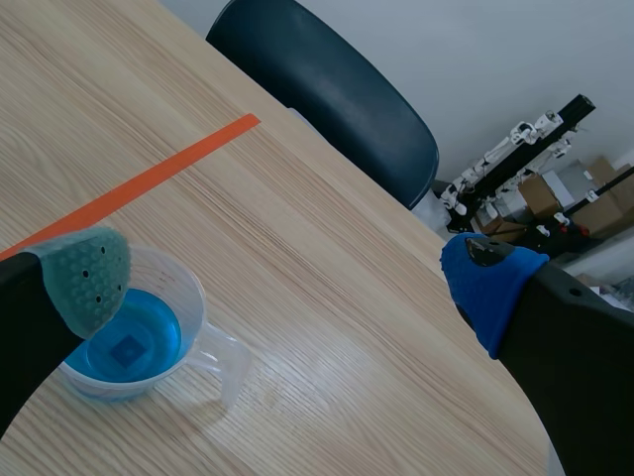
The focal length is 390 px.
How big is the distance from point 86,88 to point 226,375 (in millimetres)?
343

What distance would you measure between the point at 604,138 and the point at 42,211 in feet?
6.53

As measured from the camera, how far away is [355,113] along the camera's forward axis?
0.60 metres

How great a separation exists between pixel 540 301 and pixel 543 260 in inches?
0.46

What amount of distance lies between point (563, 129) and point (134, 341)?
5.659 ft

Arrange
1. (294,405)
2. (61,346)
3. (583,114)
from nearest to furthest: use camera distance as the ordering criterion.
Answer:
(61,346) → (294,405) → (583,114)

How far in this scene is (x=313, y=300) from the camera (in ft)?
1.35

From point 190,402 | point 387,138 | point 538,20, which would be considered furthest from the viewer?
point 538,20

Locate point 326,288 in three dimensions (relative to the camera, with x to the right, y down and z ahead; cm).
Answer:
(0.3, 5.7, 42.9)

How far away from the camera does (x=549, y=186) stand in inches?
75.30

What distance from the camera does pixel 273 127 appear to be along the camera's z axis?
0.53 metres

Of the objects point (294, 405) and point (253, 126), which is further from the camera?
point (253, 126)

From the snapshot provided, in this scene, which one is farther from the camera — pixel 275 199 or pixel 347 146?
pixel 347 146

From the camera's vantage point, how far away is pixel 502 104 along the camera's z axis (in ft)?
4.83

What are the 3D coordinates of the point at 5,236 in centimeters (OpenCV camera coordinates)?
(-25.3, 0.0, 30.4)

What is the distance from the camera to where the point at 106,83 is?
0.44 metres

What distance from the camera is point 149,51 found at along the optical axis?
0.50 metres

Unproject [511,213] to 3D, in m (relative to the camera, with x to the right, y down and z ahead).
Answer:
(0.937, -0.111, 1.919)

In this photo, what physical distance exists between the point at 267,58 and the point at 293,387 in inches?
19.90

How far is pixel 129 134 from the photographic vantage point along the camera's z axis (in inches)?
16.26

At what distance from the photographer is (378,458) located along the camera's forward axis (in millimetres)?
353

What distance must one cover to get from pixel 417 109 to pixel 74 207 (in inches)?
52.75

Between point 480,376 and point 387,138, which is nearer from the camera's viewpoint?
point 480,376
